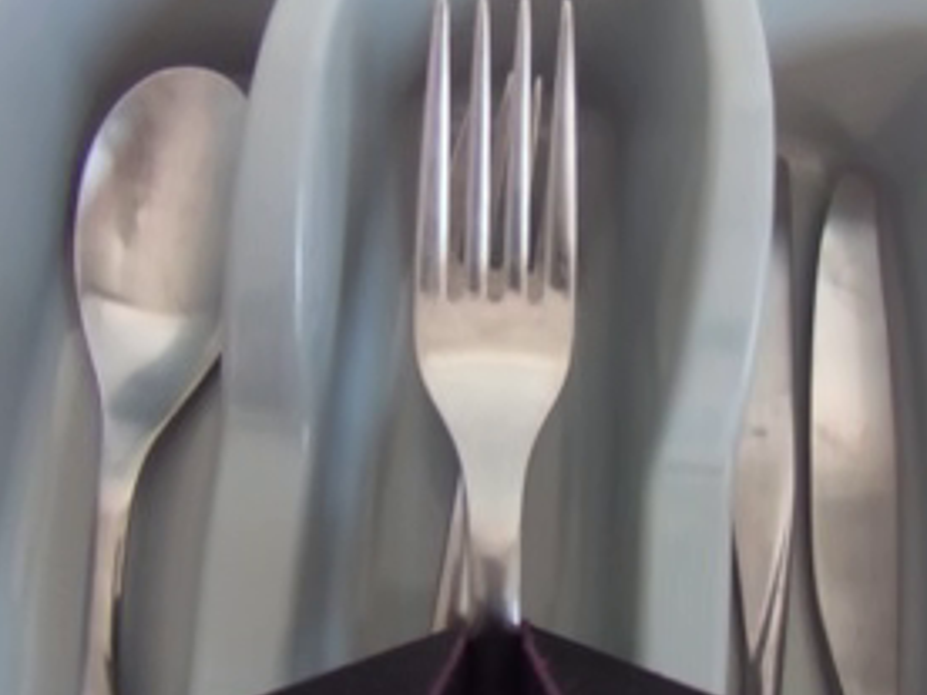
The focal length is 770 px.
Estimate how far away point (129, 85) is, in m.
0.133
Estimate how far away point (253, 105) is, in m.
0.098
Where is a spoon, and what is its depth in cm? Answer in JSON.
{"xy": [156, 182], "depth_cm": 12.4}
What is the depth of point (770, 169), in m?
0.102
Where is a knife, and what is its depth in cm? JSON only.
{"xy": [851, 330], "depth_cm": 14.6}
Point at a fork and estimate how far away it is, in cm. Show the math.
Position in the image: (492, 276)
Edge pixels: (415, 304), (573, 312)
Size in pixels = sqrt((573 - 415)^2 + (312 - 304)^2) = 158 px
Physical size ≈ 2.4 cm
Distance = focal length * physical size / size in pixels = 770 * 2.4 / 158 = 11.7 cm
